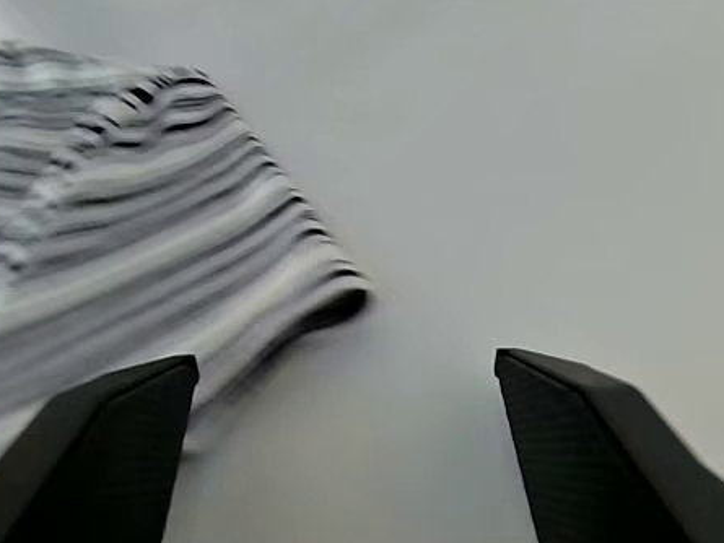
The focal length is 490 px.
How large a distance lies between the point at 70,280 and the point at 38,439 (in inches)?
3.17

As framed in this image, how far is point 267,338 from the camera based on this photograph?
0.121 metres

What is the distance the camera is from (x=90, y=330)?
12.6 cm

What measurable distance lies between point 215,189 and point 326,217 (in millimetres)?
37

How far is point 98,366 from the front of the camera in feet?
0.397

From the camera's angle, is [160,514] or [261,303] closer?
[160,514]

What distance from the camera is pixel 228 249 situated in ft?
0.458

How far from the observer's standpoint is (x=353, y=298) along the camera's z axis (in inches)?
4.98

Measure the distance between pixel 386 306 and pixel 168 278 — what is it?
0.060 m

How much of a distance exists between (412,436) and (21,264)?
0.113 m

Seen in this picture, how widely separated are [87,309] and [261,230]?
5.0cm

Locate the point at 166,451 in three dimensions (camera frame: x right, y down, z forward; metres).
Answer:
(-0.034, 0.032, 0.086)

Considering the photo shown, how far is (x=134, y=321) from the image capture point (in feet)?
0.418

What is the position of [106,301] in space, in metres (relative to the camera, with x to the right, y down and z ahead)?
(-0.067, 0.008, 0.130)

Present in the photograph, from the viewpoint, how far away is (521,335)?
11.4 cm

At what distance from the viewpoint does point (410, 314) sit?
12.1 cm

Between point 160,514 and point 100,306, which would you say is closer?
point 160,514

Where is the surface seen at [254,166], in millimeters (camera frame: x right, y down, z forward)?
(-35, -34, 163)

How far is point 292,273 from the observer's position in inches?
5.17
